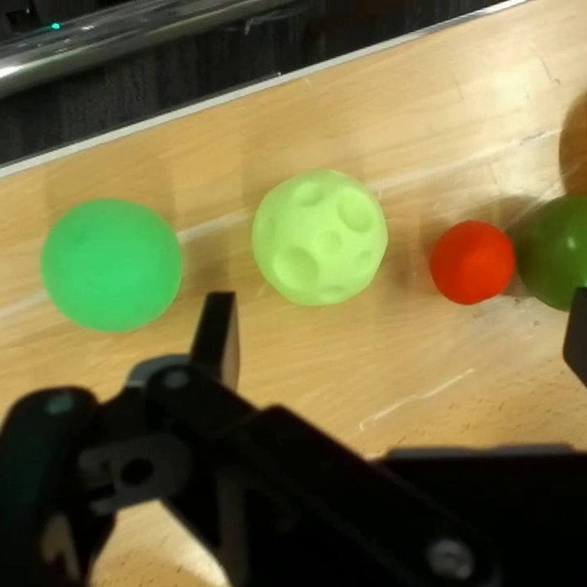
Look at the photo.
What does the bright green ball measure across?
[A] 5.8 cm
[B] 3.1 cm
[C] 10.9 cm
[A] 5.8 cm
What's the z-distance of the bright green ball from the camera?
[A] 52.8 cm
[B] 24.4 cm
[B] 24.4 cm
